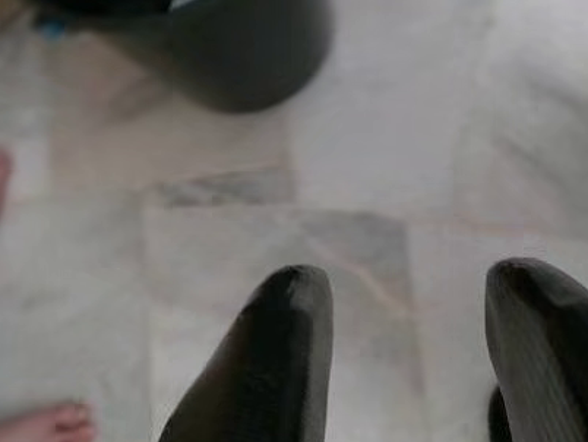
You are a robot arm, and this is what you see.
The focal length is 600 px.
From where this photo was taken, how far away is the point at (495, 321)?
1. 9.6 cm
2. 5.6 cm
1.
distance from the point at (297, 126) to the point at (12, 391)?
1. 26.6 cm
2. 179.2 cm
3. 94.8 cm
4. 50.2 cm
4.
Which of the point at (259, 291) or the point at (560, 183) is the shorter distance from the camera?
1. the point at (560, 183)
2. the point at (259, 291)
2.
